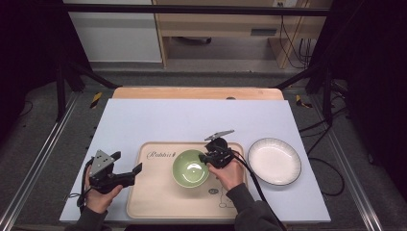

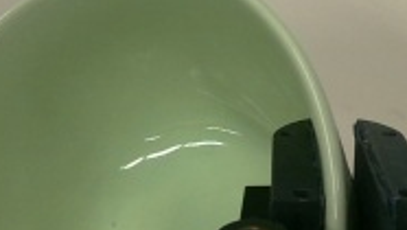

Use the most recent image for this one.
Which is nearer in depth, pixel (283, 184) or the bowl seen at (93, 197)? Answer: Pixel (283, 184)
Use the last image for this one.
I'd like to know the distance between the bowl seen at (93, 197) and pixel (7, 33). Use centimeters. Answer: 5.8 centimeters
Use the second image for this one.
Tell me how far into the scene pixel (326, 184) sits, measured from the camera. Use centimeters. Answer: 7.6 centimeters
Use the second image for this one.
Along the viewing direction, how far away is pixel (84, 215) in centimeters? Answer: 16.8 centimeters
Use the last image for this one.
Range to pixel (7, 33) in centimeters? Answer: 14.4 centimeters
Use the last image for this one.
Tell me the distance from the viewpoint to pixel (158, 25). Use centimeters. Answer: 13.7 centimeters
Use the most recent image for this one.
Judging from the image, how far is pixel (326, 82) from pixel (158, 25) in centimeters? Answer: 6.1 centimeters
